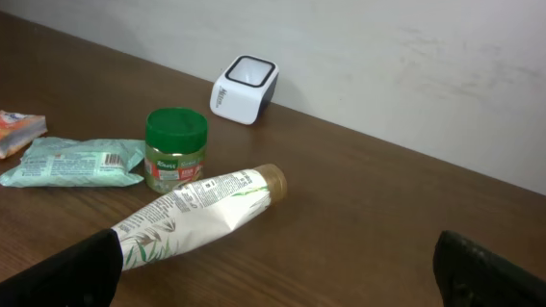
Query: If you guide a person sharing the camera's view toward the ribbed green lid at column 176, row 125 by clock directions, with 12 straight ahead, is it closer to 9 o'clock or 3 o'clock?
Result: 9 o'clock
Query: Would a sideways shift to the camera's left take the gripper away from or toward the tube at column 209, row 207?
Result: toward
